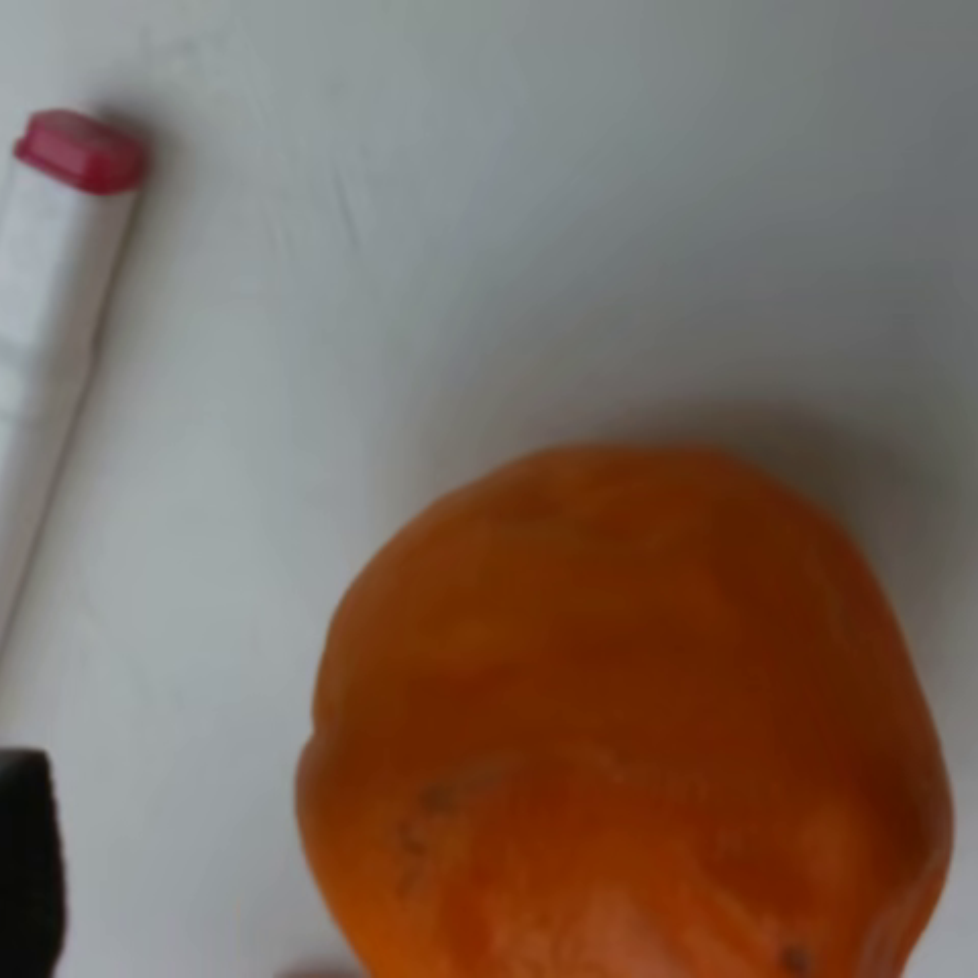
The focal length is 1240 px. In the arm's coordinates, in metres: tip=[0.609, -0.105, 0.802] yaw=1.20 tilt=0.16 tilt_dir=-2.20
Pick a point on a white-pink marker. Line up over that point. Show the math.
White-pink marker: pixel (19, 365)
Where the gripper would land: (532, 802)
Offset right in the image ~ -0.073 m
Offset up in the image ~ 0.027 m
Image right, in the arm's axes = (cos(yaw), sin(yaw)) = (cos(1.20), sin(1.20)) = (0.362, 0.932)
Image up, in the arm's axes = (-sin(yaw), cos(yaw)) = (-0.932, 0.362)
Move = offset right * image right + offset up * image up = -0.073 * (0.362, 0.932) + 0.027 * (-0.932, 0.362) = (-0.052, -0.058) m
Target = tip + move = (0.609, -0.105) + (-0.052, -0.058) = (0.557, -0.163) m
Length of the move = sqrt((-0.052)**2 + (-0.058)**2) = 0.078 m
Lined up already (within 0.02 m)? 0.078 >= 0.02, so no
